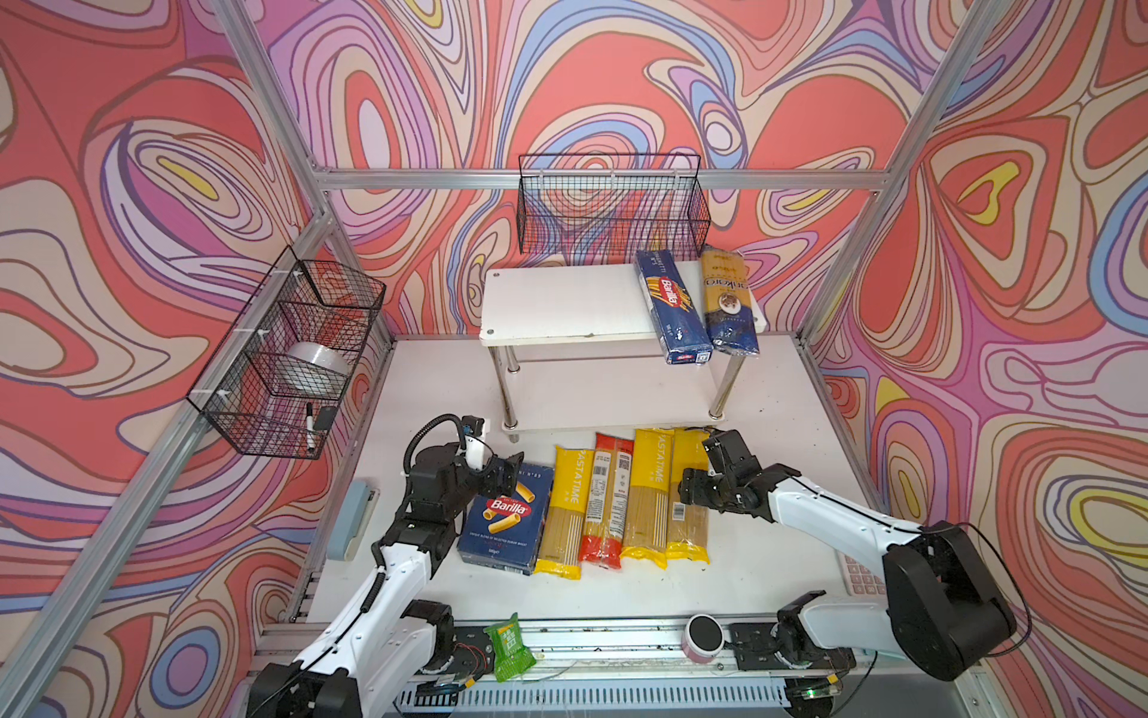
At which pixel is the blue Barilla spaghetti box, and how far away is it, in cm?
(680, 328), 75.0 cm
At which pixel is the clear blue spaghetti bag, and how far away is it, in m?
(730, 318), 0.738 m
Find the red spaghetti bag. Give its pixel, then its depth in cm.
(602, 538), 84.0 cm
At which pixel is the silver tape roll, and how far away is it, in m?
(314, 367), 0.707 m
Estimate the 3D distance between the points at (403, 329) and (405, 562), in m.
0.839
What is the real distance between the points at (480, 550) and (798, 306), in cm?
104.0
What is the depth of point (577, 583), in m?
0.821
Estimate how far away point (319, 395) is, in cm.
76.6
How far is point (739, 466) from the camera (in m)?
0.707
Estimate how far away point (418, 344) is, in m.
1.258
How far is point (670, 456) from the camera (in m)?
0.975
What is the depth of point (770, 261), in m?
1.111
